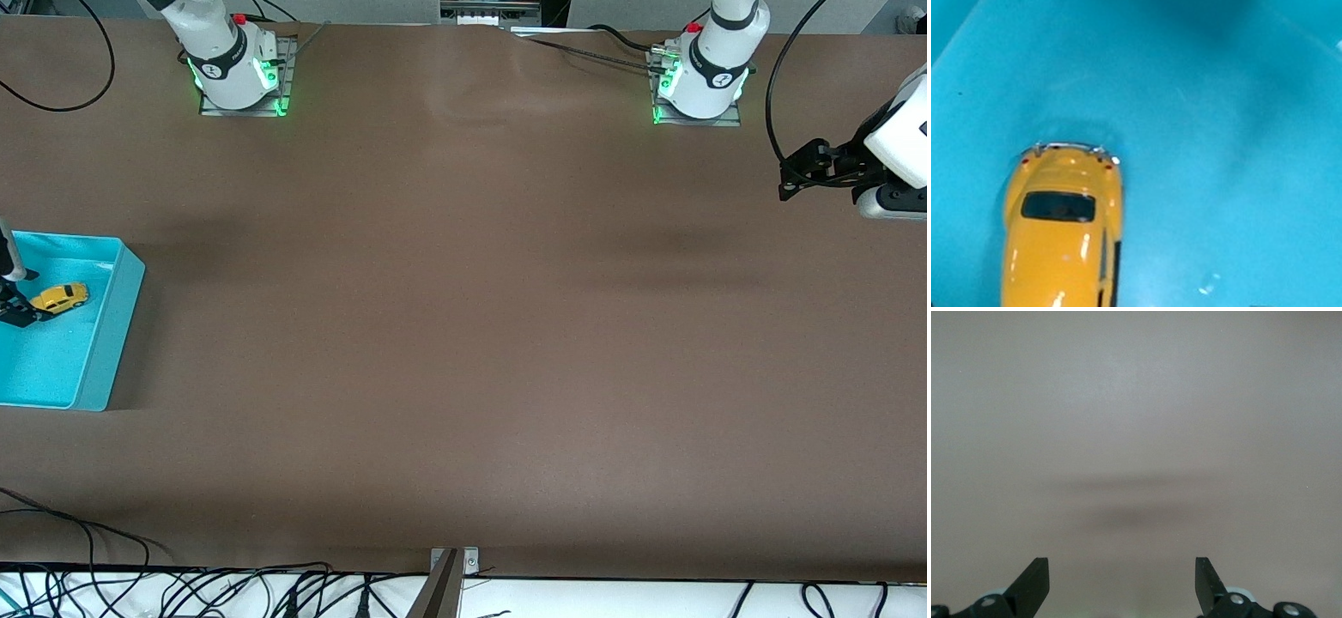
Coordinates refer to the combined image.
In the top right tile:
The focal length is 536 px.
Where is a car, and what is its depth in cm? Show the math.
Position in the image: (1061, 277)
Endpoints: (1001, 276), (1117, 285)
Apparent span = √((1117 − 1001)² + (285 − 276)²) = 116 px
True span ≈ 4.4 cm
Distance = focal length × true span / apparent span = 536 × 4.4 / 116 = 20.3 cm
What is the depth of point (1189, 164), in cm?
22.5
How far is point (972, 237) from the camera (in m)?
0.226
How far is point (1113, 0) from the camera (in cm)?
22.5
